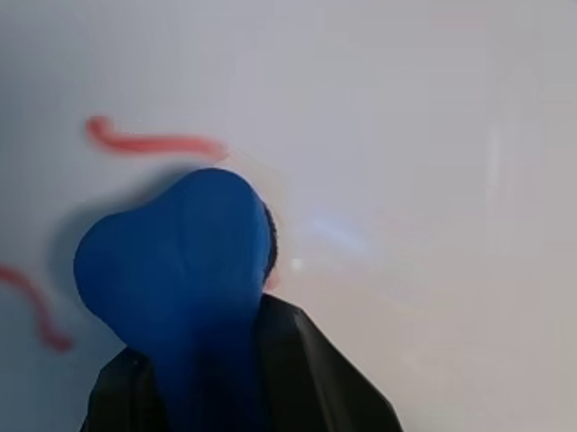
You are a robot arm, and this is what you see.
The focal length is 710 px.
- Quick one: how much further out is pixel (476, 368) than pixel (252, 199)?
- 1.2 inches.
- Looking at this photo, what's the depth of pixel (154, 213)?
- 4.9 inches.
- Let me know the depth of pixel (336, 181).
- 5.8 inches.
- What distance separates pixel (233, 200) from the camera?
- 4.9 inches.
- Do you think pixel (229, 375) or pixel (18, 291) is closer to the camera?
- Pixel (229, 375).
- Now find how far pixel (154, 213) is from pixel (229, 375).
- 1.2 inches.
